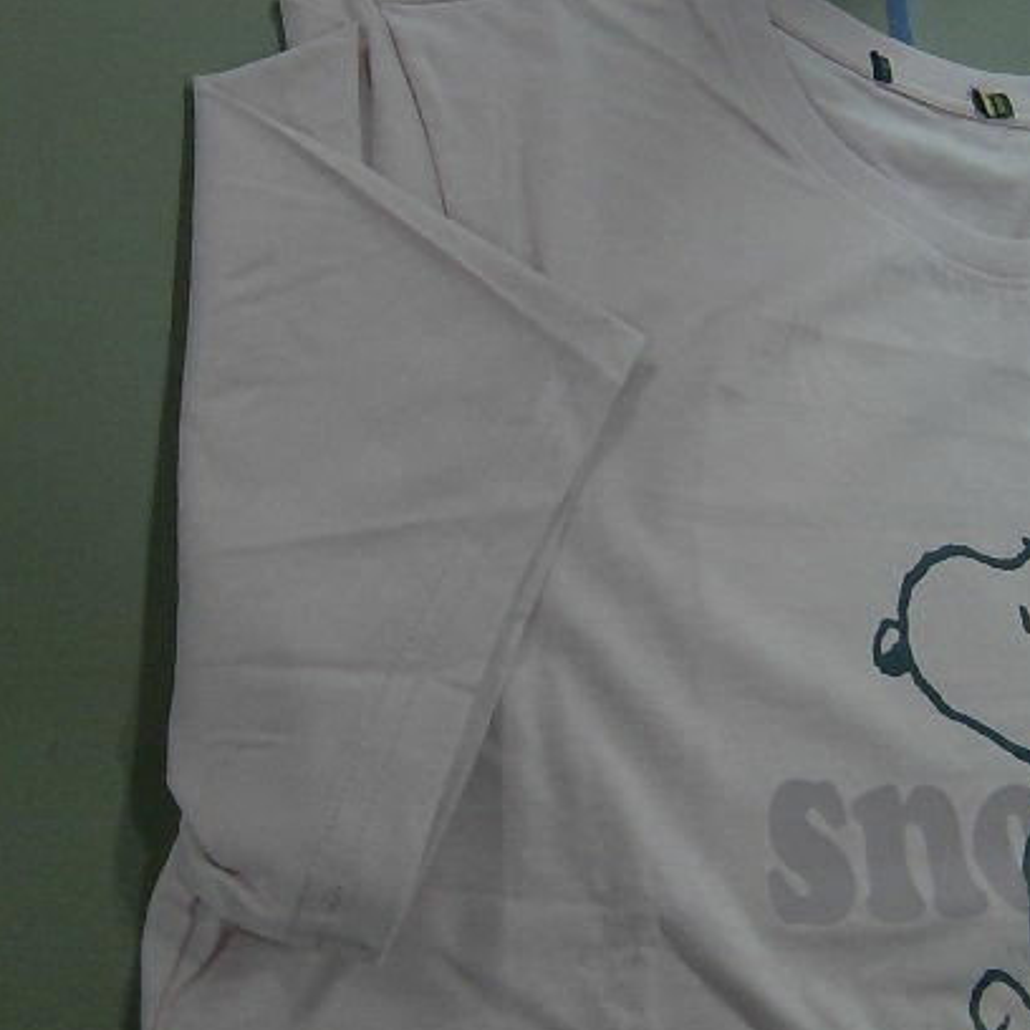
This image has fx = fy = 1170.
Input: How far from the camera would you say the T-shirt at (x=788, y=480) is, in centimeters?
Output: About 33.4 cm from the camera.
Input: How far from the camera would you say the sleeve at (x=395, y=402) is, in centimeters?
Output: About 28.9 cm from the camera.
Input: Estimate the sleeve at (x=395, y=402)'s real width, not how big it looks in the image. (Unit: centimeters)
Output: Something like 9.5 cm.
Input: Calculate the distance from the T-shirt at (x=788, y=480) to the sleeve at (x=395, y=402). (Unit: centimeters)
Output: Around 11.6 cm.
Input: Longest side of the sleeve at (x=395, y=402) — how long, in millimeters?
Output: Around 183 mm long.
